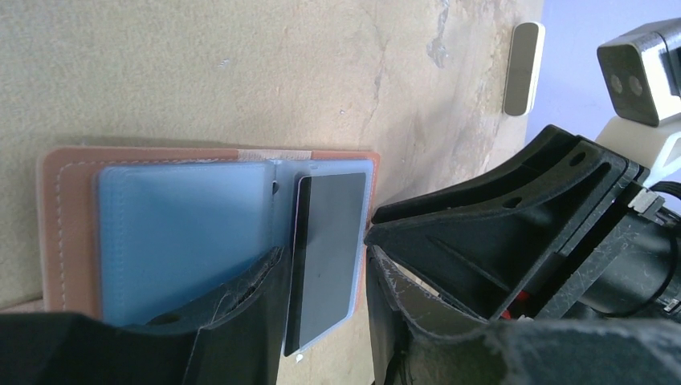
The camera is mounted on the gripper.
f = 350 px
is the spot at pixel 569,114 nearer to camera compared to the spot at pixel 489,274
a: No
b: Yes
a: No
How far from the camera would you say the thin dark grey credit card @ 325,248 is?
a: 0.094m
b: 0.172m
c: 0.315m
d: 0.052m
b: 0.172m
the spot at pixel 317,333 or the spot at pixel 34,143 nearer to camera
a: the spot at pixel 317,333
b: the spot at pixel 34,143
b: the spot at pixel 34,143
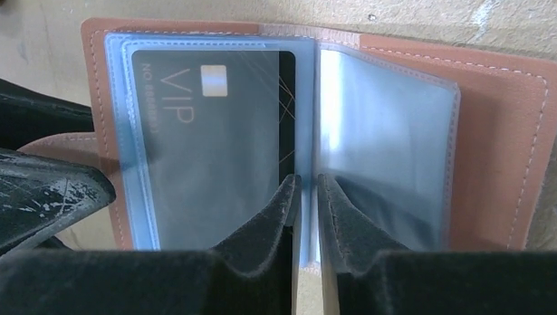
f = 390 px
is the spot at pixel 331,196 nearer to camera compared to the spot at pixel 316,192
a: No
b: Yes
b: Yes
How far from the camera would you say the card holder @ 502,145 is?
a: 0.105m
b: 0.059m
a: 0.105m
the spot at pixel 100,163 or the spot at pixel 490,212 nearer to camera
a: the spot at pixel 490,212
b: the spot at pixel 100,163
a: the spot at pixel 490,212
